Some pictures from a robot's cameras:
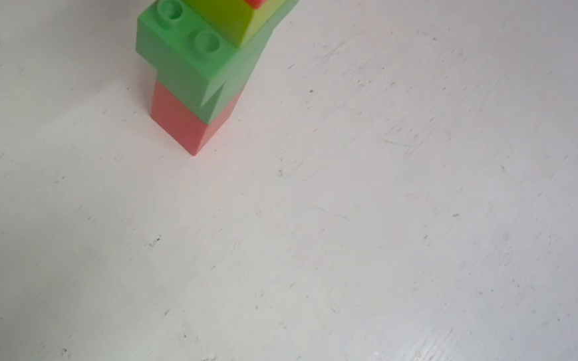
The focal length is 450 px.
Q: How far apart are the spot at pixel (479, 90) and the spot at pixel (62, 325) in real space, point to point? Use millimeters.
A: 282
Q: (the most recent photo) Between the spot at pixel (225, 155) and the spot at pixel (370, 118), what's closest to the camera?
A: spot at pixel (225, 155)
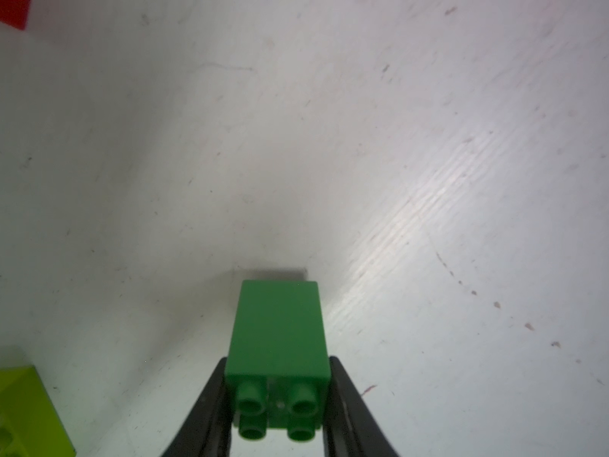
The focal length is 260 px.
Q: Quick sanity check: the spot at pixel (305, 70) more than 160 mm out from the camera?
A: no
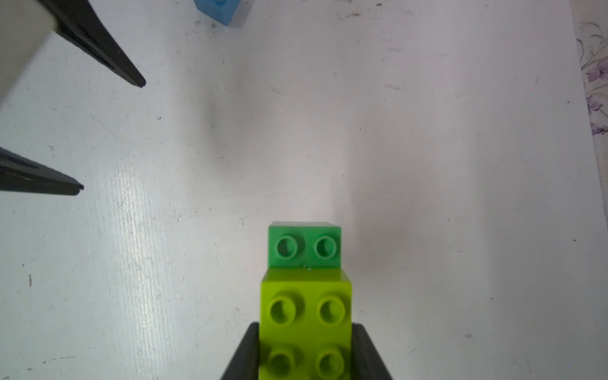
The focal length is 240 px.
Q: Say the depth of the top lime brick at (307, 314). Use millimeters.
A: 79
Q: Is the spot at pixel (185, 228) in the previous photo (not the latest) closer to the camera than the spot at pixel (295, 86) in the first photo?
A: yes
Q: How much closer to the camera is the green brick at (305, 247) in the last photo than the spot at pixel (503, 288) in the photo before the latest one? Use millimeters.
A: 24
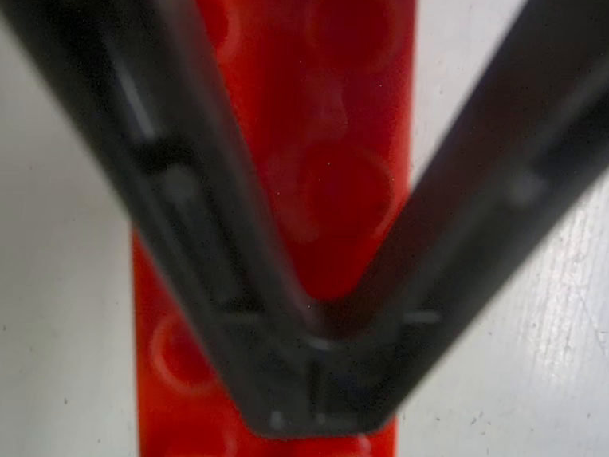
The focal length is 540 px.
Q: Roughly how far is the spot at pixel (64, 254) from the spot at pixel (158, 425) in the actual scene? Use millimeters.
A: 150
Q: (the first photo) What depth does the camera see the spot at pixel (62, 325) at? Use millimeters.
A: 187
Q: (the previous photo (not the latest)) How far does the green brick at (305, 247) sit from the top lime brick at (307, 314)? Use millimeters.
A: 23
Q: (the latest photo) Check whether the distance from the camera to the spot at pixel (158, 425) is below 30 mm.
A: no
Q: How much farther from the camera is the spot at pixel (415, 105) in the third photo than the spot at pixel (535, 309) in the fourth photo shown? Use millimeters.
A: 40
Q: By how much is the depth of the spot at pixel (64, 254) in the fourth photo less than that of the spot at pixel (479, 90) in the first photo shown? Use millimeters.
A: 121
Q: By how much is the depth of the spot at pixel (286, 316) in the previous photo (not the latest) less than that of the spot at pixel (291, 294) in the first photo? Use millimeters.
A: 152
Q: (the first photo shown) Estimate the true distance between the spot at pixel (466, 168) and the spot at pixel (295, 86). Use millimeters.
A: 115
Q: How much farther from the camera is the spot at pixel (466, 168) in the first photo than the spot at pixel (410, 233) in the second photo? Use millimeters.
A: 183
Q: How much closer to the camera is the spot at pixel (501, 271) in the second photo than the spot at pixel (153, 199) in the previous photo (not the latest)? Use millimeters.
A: 107
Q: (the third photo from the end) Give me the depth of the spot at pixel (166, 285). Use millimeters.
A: 115
